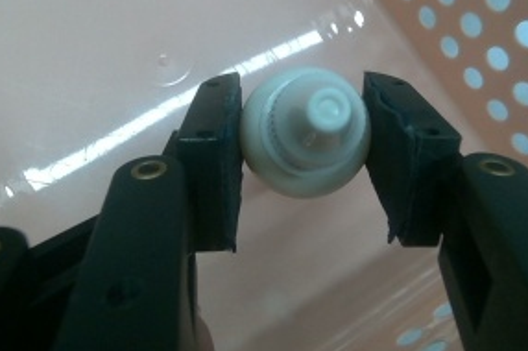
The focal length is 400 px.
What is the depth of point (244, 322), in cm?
14.3
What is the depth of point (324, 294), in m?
0.148
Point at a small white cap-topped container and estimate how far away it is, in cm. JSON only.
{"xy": [305, 130], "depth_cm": 8.9}
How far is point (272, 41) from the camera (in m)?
0.174
